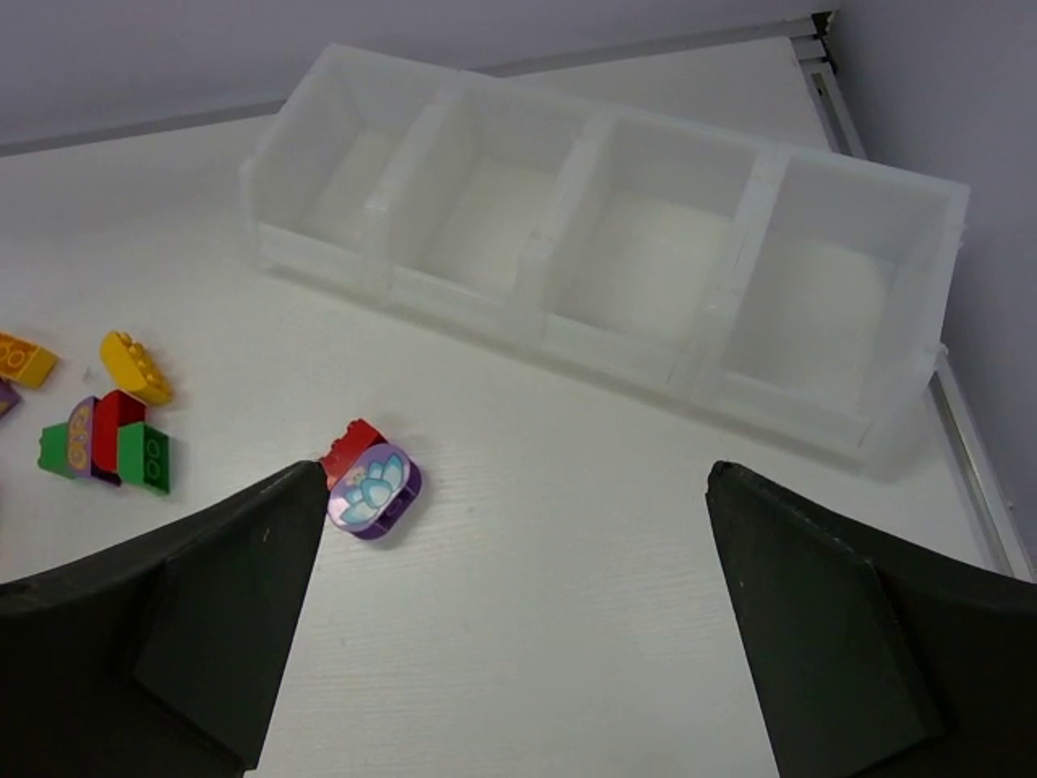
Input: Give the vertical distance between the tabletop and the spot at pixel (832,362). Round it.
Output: 0 centimetres
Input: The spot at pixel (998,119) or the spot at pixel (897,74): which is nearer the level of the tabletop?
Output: the spot at pixel (897,74)
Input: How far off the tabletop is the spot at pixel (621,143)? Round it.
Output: 6 centimetres
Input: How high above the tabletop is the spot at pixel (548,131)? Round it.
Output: 5 centimetres
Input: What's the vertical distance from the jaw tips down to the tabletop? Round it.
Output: 28 centimetres
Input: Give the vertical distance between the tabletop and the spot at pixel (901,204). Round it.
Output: 6 centimetres
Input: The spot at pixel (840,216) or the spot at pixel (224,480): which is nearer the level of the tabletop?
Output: the spot at pixel (224,480)
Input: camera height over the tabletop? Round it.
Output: 42 centimetres
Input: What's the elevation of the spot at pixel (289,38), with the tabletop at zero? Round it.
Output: 5 centimetres
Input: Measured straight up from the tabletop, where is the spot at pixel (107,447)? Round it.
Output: 3 centimetres
